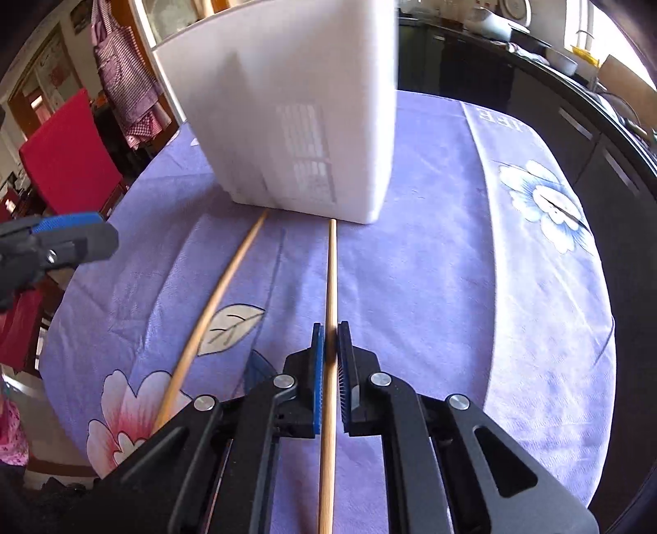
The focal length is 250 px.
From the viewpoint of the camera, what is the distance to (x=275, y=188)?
177 millimetres

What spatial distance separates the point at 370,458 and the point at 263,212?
19.3cm

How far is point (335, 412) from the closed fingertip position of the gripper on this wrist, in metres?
0.038

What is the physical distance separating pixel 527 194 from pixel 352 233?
0.190m

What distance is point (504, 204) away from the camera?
18.1cm

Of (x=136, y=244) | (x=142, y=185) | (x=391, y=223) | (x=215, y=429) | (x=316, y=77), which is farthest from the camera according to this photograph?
(x=142, y=185)

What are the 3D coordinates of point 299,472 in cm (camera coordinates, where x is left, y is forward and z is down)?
(1.5, 10.7, 11.2)

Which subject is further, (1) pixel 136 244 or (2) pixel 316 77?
(1) pixel 136 244

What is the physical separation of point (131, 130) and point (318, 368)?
1423mm

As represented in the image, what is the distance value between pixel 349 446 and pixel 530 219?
0.230 m

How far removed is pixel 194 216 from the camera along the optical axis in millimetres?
215

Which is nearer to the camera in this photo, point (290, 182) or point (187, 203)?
point (290, 182)

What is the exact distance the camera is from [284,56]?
83 millimetres

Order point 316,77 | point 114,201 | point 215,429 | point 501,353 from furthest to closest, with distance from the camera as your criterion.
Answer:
point 114,201
point 501,353
point 316,77
point 215,429

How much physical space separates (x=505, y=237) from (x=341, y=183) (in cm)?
13.8

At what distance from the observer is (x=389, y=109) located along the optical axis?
4.50 inches

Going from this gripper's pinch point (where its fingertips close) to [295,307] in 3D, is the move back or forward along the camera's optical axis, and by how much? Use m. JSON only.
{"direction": "forward", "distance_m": 0.029}

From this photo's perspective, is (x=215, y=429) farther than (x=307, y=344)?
No

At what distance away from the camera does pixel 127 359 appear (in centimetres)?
14.9

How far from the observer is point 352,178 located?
0.145 metres

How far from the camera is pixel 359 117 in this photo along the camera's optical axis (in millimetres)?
105

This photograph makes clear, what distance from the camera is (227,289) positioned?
6.71 inches

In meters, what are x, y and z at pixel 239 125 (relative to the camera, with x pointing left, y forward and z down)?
(0.053, 0.130, -0.089)

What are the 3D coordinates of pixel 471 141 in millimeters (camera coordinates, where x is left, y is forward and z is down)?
(-169, 232, -151)

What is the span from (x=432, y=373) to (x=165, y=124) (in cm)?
141.4

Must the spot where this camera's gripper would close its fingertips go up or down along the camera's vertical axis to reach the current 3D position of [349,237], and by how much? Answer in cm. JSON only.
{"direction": "up", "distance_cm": 6.1}

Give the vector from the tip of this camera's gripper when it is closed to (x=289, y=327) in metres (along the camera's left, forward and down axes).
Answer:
(0.024, 0.023, -0.002)
